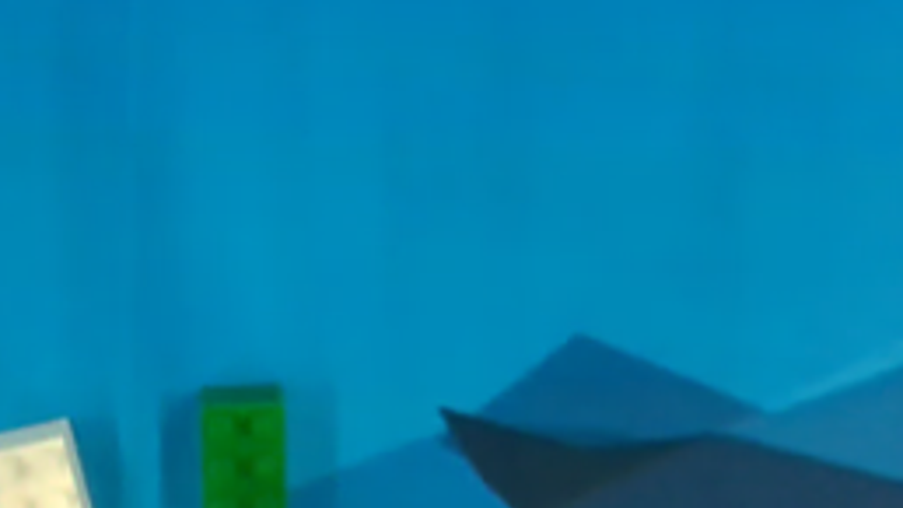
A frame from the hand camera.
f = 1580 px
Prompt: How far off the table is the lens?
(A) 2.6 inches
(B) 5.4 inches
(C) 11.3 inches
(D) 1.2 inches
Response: C

